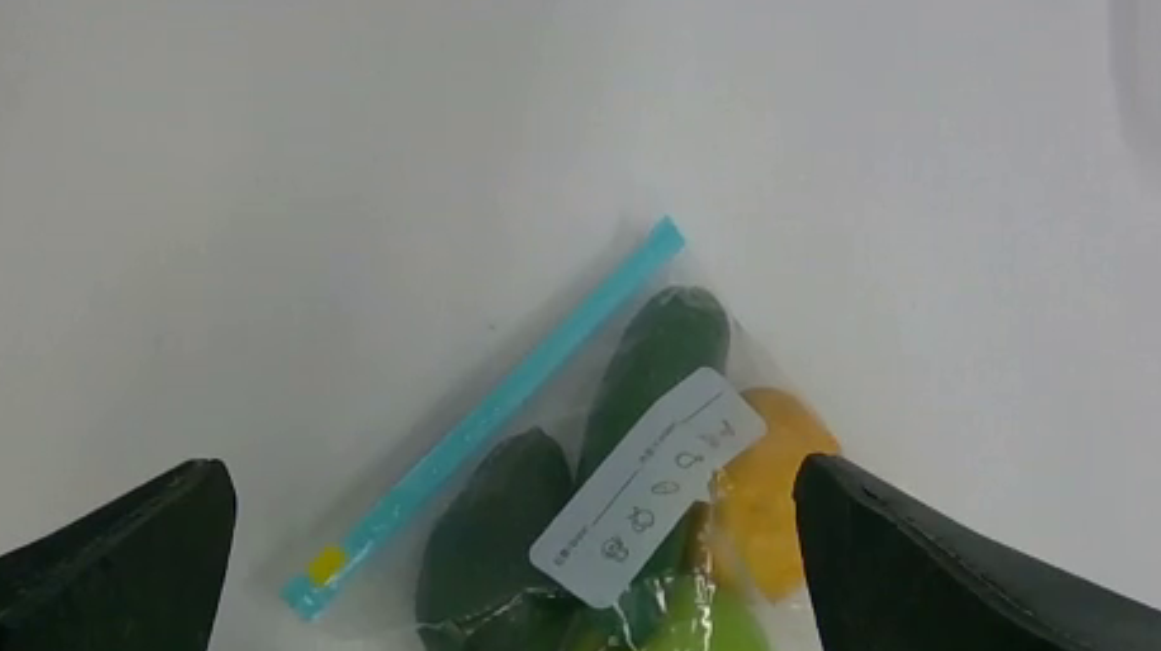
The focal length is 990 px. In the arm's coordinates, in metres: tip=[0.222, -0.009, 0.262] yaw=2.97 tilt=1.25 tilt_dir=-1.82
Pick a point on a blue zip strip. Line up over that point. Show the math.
Blue zip strip: at (460, 444)
Going straight down, the gripper lands at: (362, 635)
Error right in the image ~ 0.034 m
Error up in the image ~ 0.075 m
Image right, in the arm's axes = (cos(yaw), sin(yaw)) = (cos(2.97), sin(2.97)) = (-0.985, 0.171)
Image up, in the arm's axes = (-sin(yaw), cos(yaw)) = (-0.171, -0.985)
Move = error right * image right + error up * image up = 0.034 * (-0.985, 0.171) + 0.075 * (-0.171, -0.985) = (-0.046, -0.068) m
New position = tip + move = (0.222, -0.009) + (-0.046, -0.068) = (0.176, -0.077) m
Length of the move = sqrt((-0.046)**2 + (-0.068)**2) = 0.082 m
Lined up already (within 0.02 m)? 0.082 >= 0.02, so no
